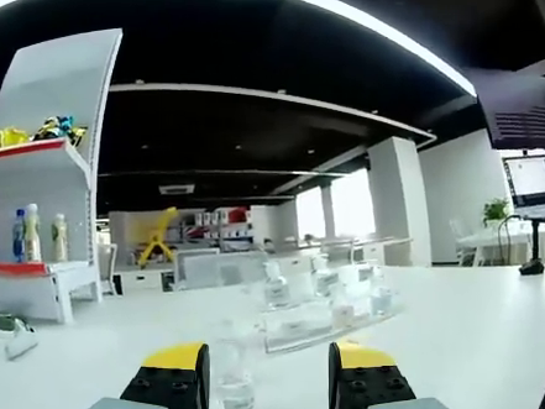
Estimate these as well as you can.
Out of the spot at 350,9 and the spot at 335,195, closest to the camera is the spot at 350,9.
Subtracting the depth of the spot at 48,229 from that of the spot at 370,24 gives 3.1ft.
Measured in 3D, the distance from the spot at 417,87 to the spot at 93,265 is 13.6ft.
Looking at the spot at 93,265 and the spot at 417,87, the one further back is the spot at 417,87.
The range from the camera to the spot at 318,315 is 1.5ft.
